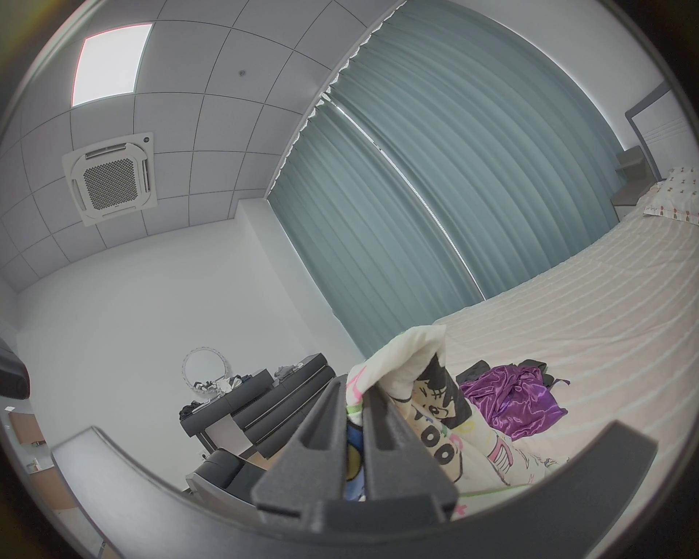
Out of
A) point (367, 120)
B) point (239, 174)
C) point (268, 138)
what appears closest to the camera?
point (367, 120)

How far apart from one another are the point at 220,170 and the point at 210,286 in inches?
55.58

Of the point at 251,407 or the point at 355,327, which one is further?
the point at 355,327

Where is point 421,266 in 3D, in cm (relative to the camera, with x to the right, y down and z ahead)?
(62.4, -11.4, 157.7)

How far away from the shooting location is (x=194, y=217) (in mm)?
2068

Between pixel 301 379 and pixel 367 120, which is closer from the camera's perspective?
pixel 367 120

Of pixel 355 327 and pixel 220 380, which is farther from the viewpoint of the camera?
pixel 355 327

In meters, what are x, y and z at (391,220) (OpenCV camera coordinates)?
(0.379, -0.524, 1.611)

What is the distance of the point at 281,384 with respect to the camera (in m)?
1.71

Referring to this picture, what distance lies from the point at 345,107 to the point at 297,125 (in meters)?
0.70

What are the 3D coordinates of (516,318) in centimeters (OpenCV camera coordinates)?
(76.2, 17.9, 67.5)

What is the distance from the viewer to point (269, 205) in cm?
265.9

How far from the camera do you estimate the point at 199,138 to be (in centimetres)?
123.5

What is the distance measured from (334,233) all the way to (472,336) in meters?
1.67

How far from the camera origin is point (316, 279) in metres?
2.49

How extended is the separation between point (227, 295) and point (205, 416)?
1.41 meters

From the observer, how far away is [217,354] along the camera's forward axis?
1.73 m

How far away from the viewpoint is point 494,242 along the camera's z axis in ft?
3.79

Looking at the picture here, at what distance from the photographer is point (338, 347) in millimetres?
2314

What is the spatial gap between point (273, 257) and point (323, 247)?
668mm

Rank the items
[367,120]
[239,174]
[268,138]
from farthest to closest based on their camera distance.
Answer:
1. [239,174]
2. [268,138]
3. [367,120]

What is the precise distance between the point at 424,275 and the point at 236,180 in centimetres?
250.6

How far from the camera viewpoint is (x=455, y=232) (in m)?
1.31
